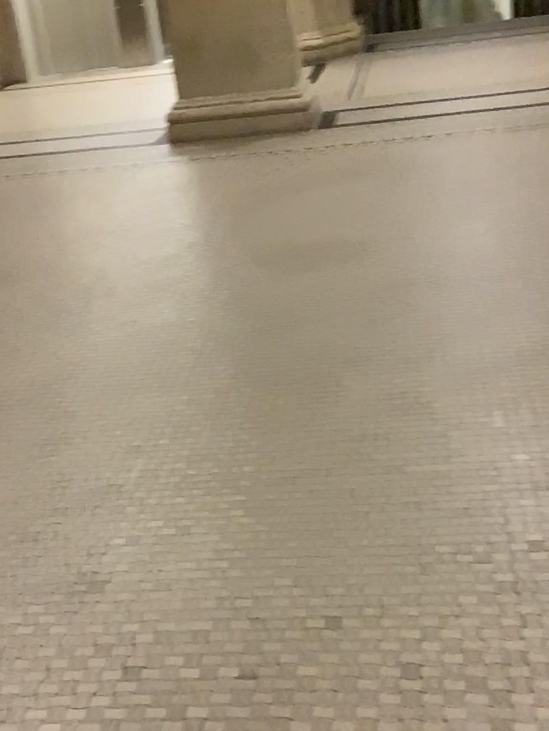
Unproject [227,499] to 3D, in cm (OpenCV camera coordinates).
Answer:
(-12, 34, 276)

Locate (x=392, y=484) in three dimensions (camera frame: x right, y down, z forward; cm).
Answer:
(30, 30, 275)

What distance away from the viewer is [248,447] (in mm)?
3030

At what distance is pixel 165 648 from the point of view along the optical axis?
7.25ft

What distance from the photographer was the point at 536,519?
8.25 feet

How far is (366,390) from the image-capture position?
3304mm

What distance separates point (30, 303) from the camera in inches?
178

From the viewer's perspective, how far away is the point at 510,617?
219cm

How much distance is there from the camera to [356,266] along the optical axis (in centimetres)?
445

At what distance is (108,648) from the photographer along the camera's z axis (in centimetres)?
223

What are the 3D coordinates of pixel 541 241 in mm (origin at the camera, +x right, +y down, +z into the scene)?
(1083, -502, 4459)

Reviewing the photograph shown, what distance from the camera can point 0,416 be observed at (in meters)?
3.43
